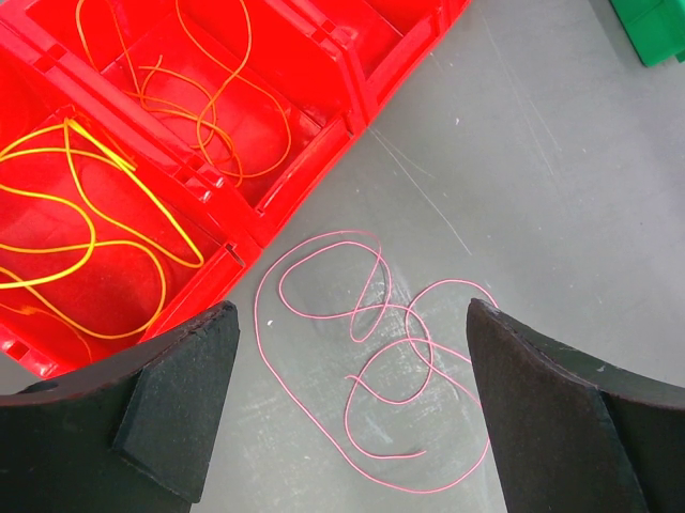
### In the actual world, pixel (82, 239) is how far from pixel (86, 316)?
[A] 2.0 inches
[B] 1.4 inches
A

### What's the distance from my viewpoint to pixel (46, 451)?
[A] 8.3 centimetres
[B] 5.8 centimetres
B

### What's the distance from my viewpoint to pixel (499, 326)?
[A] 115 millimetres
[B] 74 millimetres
A

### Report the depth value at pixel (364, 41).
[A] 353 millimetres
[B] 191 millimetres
A

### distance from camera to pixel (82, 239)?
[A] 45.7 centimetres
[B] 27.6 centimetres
B

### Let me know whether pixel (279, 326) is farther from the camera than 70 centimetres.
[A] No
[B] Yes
A

